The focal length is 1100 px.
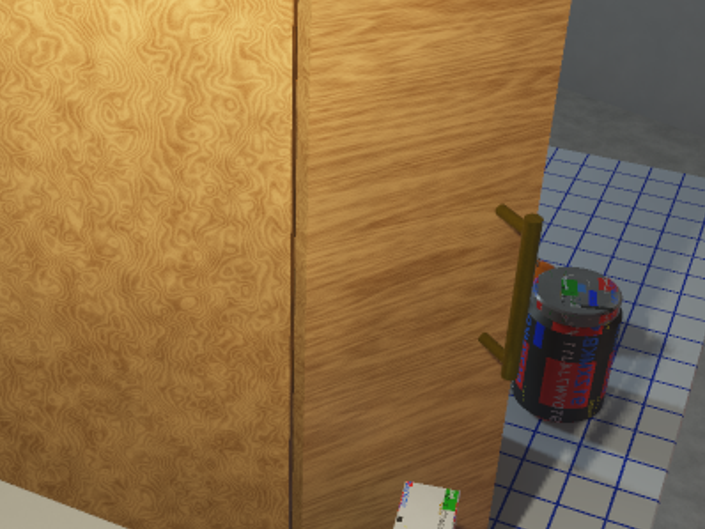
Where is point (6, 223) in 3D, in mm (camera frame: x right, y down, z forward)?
(-197, -23, 615)

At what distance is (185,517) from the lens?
28.80 inches

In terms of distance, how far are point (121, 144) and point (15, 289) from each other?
0.409 ft

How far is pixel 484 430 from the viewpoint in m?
0.769

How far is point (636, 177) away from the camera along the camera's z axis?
1465mm

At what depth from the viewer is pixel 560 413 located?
1034 millimetres

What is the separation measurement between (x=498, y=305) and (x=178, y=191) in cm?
23.0

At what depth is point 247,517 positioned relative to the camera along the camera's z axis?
72.6cm

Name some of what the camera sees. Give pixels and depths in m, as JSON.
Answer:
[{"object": "jar", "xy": [569, 344], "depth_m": 0.991}]

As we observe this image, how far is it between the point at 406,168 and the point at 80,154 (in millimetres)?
178

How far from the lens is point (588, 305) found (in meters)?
0.991

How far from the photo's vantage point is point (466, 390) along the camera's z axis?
0.737 metres

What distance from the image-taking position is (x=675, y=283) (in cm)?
125.7

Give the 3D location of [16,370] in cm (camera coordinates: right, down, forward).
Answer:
(-21.0, 6.6, 67.4)
